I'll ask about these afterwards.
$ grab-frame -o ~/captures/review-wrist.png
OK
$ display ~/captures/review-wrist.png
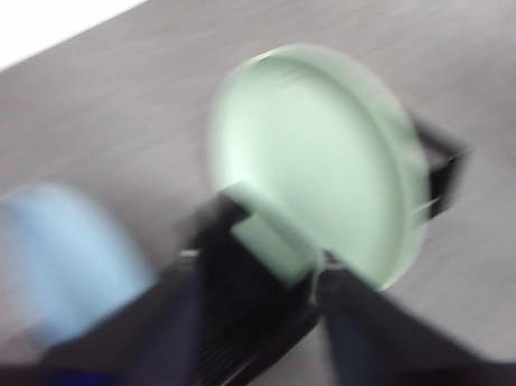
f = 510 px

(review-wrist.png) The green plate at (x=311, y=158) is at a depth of 40.9cm.
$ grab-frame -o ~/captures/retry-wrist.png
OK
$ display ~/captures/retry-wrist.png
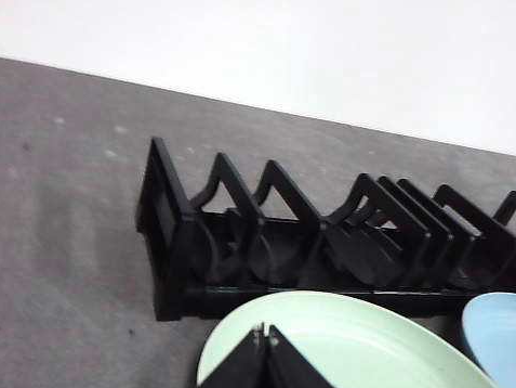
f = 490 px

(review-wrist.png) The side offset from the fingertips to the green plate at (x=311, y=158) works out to 4.2cm right.
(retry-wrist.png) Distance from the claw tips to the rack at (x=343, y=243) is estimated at 31.8cm.
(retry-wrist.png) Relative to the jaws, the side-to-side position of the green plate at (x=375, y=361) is 7.8cm right.
